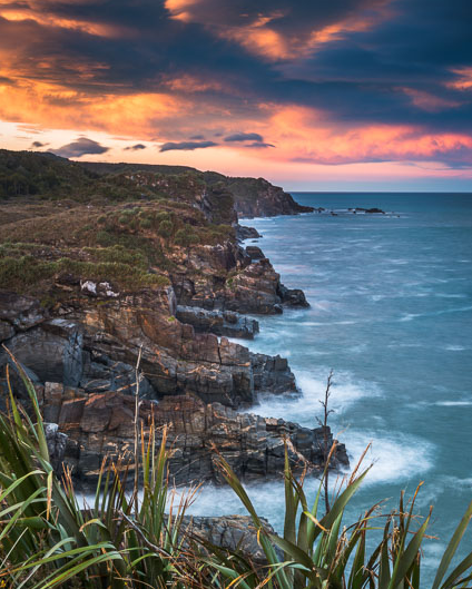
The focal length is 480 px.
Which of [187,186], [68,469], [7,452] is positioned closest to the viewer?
[7,452]

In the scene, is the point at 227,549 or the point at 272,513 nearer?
the point at 227,549

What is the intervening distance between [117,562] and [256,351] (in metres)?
28.3

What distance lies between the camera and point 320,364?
30114 millimetres

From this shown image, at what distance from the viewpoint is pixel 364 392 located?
1034 inches

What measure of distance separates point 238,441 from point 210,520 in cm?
558

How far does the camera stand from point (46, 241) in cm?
3621

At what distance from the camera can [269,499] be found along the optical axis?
53.1 feet

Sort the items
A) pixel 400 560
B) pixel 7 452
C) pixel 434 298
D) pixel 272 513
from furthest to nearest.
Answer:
pixel 434 298
pixel 272 513
pixel 7 452
pixel 400 560

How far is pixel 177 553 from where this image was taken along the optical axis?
11.8 feet

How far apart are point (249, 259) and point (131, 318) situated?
1098 inches

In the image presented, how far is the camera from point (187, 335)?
23996 mm

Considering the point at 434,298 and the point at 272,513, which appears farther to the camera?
the point at 434,298

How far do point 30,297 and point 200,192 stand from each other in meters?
56.8

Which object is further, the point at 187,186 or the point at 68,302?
the point at 187,186

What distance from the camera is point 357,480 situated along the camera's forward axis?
2.81 metres

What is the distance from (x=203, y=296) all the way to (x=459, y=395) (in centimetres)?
1975

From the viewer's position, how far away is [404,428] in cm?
2279

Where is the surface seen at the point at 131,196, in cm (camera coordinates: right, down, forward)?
(-1418, -1333, 6577)

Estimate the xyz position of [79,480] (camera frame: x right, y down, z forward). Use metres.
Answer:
(-5.12, 6.09, 15.59)

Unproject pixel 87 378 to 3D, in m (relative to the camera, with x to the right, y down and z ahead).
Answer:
(-6.48, 3.64, 20.87)

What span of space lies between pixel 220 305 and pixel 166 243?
8.14 metres

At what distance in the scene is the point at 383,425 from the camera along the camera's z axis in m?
22.9
